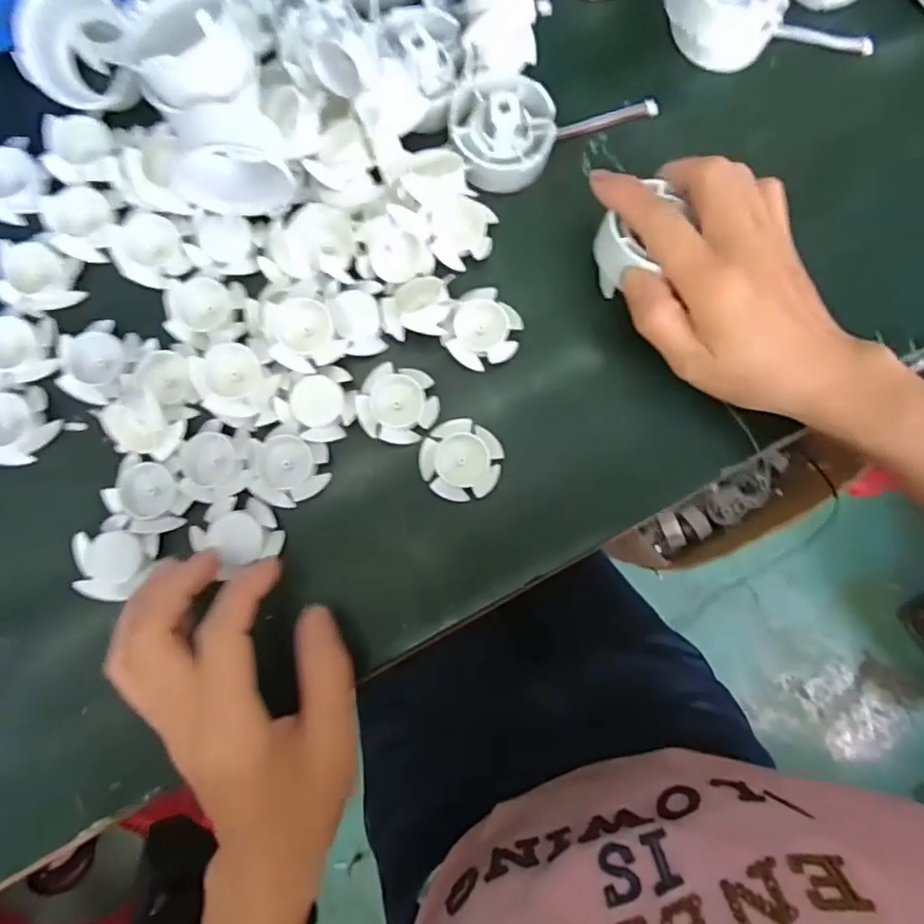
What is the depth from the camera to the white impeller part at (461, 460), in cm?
31.5
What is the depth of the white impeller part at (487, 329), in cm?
32.5
